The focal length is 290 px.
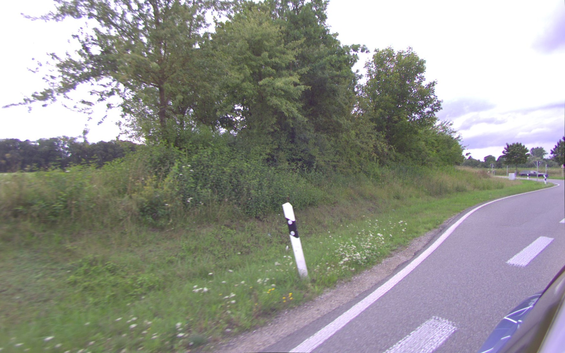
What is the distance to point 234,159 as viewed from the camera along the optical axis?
9.50 m

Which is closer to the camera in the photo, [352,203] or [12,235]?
[12,235]

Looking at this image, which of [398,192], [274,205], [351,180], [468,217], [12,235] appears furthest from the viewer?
[398,192]

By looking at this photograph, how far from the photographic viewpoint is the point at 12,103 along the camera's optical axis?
20.9ft

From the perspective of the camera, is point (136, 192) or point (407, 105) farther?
point (407, 105)

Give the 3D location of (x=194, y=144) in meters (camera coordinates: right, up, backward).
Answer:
(-2.61, 0.84, -9.02)

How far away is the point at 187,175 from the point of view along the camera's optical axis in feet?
23.1

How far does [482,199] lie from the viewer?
49.3 feet

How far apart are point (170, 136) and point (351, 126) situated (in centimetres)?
1047

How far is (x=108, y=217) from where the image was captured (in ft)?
17.3

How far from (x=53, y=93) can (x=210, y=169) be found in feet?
12.3

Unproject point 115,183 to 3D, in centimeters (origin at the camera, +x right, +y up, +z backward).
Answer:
(-332, -20, -593)

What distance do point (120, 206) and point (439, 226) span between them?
785 centimetres

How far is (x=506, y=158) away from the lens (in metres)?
78.6

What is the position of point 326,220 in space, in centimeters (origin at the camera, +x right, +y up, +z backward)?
(148, -140, -903)

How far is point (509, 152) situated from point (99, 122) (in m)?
96.4

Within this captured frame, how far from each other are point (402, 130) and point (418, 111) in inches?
68.1

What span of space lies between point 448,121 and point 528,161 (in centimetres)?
6124

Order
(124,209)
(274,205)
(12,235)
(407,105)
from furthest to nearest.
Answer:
1. (407,105)
2. (274,205)
3. (124,209)
4. (12,235)

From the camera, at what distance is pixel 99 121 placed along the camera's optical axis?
21.8 feet

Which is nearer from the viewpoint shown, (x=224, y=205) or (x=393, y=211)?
(x=224, y=205)

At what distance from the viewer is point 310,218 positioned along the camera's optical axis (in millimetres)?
8771

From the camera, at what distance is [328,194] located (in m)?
11.1
